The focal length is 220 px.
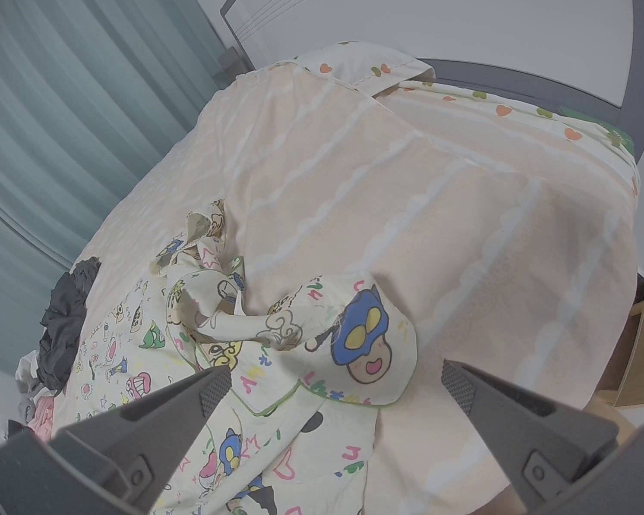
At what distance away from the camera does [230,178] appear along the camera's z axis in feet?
1.055

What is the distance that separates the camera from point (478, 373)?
0.064 meters

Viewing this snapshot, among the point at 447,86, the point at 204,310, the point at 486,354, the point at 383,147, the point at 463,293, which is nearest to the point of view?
the point at 486,354

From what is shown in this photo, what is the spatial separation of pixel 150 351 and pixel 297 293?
20.8 cm

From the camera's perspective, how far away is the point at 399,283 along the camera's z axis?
16.3cm

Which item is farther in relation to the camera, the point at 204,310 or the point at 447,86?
the point at 447,86

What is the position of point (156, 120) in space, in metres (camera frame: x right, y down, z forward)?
(-1.015, -0.828, 1.040)

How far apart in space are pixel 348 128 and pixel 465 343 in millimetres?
269

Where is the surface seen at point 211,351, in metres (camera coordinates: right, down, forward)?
(-0.083, 0.070, 0.150)

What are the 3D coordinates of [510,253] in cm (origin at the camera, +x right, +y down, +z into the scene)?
(13.7, -0.3, 13.1)

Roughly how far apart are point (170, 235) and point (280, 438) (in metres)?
0.372

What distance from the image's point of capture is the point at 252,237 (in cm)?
24.7

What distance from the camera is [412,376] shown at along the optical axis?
12.8cm

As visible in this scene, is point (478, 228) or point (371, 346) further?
point (478, 228)

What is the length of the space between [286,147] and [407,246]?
0.225m

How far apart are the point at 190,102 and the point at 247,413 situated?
1.688 metres

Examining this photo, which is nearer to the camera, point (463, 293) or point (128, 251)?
point (463, 293)

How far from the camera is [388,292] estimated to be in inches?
6.46

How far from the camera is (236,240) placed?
26.3 centimetres

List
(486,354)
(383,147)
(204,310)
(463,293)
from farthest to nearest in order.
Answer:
(383,147)
(204,310)
(463,293)
(486,354)

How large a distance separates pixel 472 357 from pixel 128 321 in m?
0.441

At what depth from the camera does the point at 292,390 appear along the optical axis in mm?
125

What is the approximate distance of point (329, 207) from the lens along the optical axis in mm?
230
